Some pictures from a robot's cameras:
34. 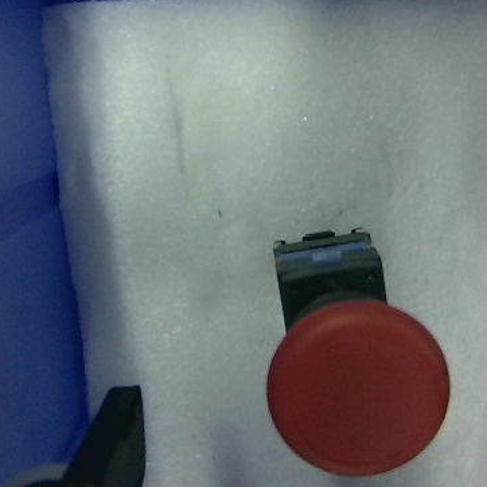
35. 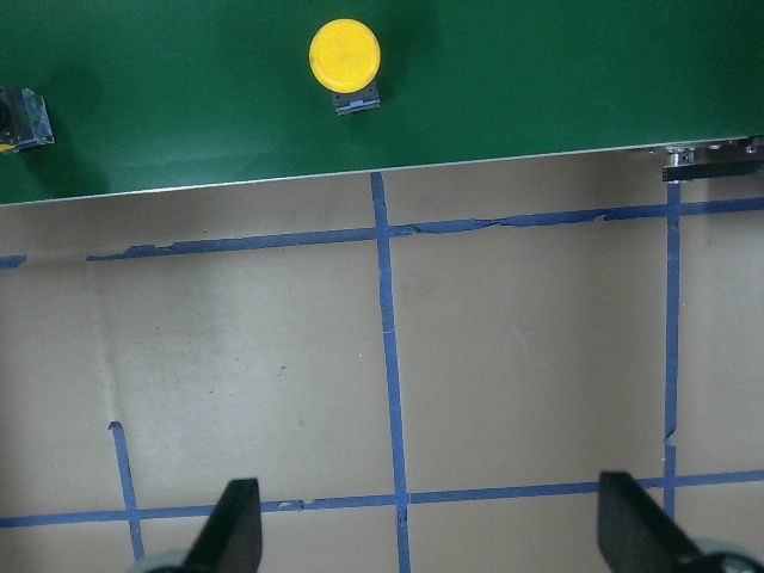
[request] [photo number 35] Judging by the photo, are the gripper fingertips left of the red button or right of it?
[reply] Right
